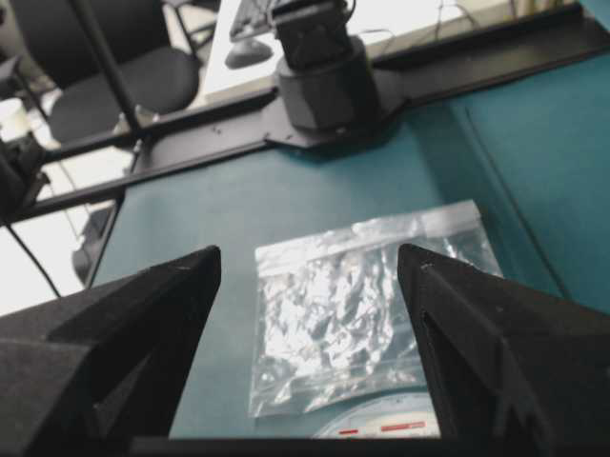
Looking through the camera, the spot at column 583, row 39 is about 783 millimeters away.
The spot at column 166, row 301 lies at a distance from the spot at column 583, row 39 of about 807 millimeters.
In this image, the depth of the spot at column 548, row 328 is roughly 84 millimeters.
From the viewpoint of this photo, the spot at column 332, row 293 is 550 millimeters away.
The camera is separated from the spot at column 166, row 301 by 124 millimeters.
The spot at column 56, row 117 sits 1643 millimeters from the camera.
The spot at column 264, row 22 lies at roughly 1199 millimeters from the camera.
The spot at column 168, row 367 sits 129 millimeters from the camera.
